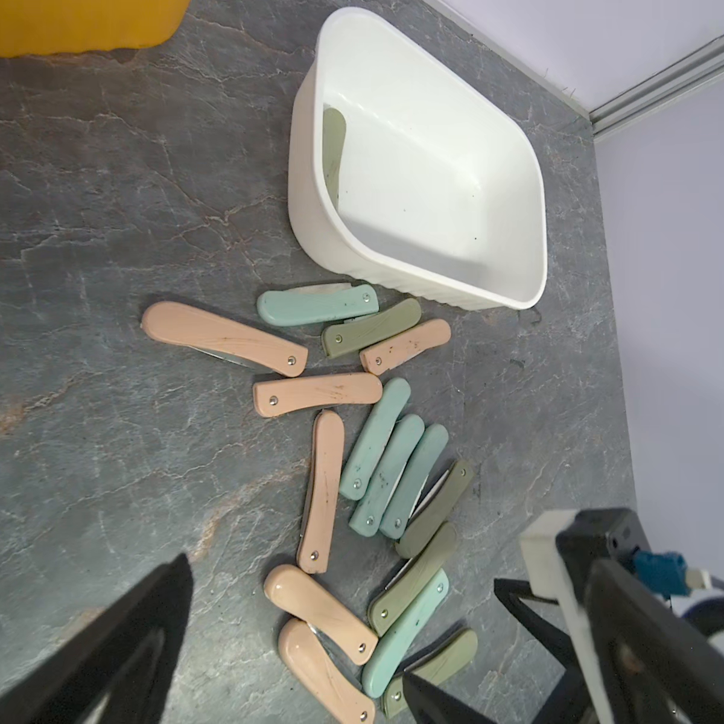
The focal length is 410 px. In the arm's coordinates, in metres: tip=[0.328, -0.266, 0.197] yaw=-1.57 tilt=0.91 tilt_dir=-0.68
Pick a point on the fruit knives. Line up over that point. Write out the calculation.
Fruit knives: pixel (323, 489)
Going straight down, the gripper lands at: (179, 502)
Error right in the image ~ 0.089 m
Error up in the image ~ 0.001 m
Image right, in the arm's axes = (cos(yaw), sin(yaw)) = (cos(-1.57), sin(-1.57)) = (0.001, -1.000)
Image up, in the arm's axes = (-sin(yaw), cos(yaw)) = (1.000, 0.001)
Move = error right * image right + error up * image up = 0.089 * (0.001, -1.000) + 0.001 * (1.000, 0.001) = (0.001, -0.089) m
Goal = tip + move = (0.328, -0.266) + (0.001, -0.089) = (0.329, -0.355) m
Distance to move = sqrt(0.001**2 + (-0.089)**2) = 0.089 m
Lined up already (within 0.02 m)? 0.089 >= 0.02, so no
